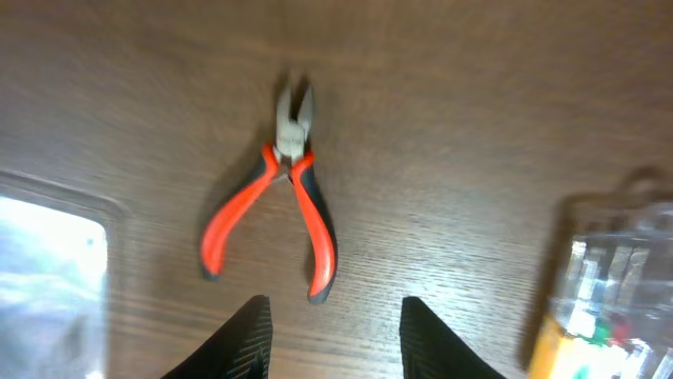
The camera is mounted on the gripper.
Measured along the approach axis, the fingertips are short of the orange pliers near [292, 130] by 78 mm.
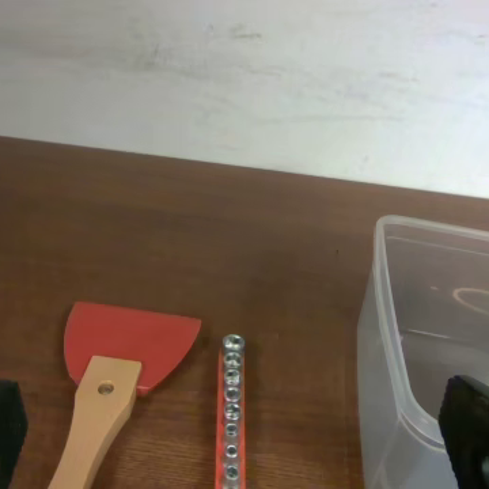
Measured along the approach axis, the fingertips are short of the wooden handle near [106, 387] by 137 mm.
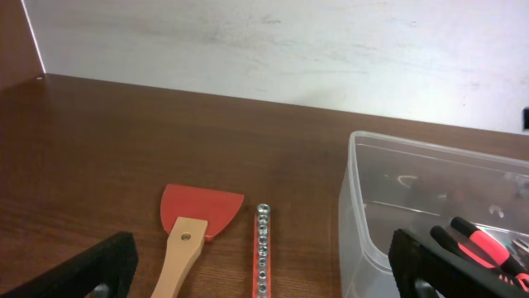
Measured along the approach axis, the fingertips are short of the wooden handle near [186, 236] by 137 mm.
